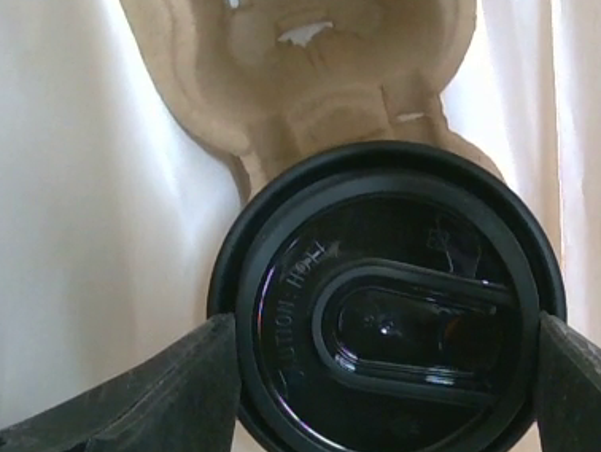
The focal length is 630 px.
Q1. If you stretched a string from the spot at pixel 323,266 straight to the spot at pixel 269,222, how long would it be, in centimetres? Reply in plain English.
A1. The distance from the spot at pixel 323,266 to the spot at pixel 269,222 is 1.6 cm.

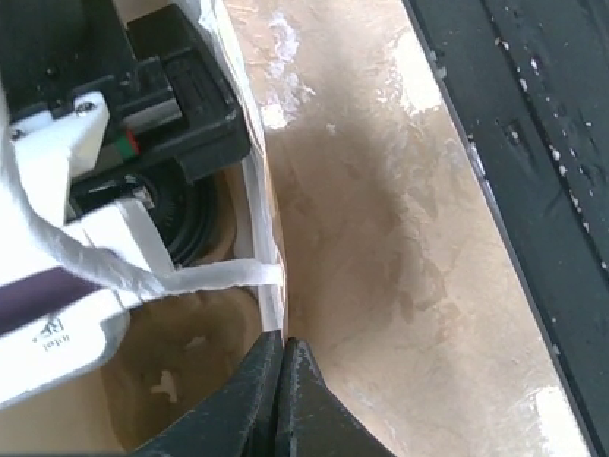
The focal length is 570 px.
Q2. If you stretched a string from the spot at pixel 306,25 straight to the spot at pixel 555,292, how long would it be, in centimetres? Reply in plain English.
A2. The distance from the spot at pixel 306,25 to the spot at pixel 555,292 is 22.5 cm.

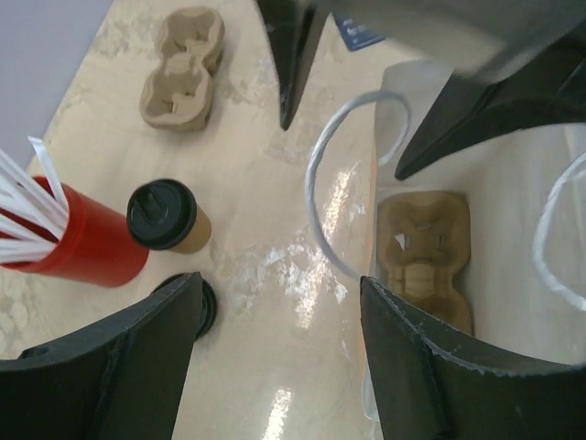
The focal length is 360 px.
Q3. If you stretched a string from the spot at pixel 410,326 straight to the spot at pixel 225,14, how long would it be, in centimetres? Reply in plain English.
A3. The distance from the spot at pixel 410,326 to the spot at pixel 225,14 is 69.5 cm.

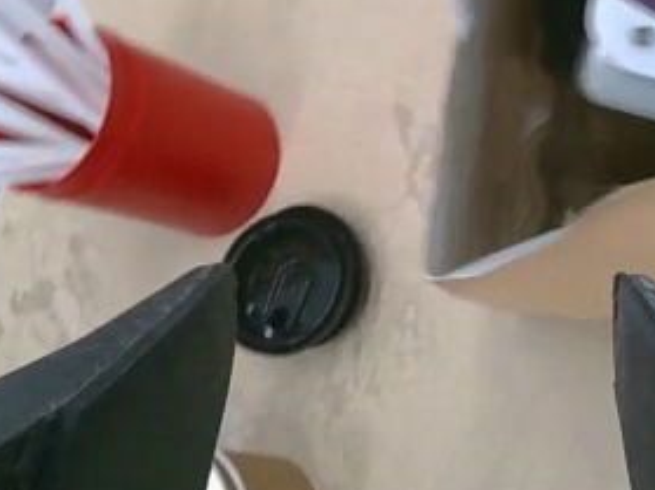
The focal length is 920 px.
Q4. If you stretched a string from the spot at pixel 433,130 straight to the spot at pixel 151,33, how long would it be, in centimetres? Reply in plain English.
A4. The distance from the spot at pixel 433,130 to the spot at pixel 151,33 is 27.4 cm.

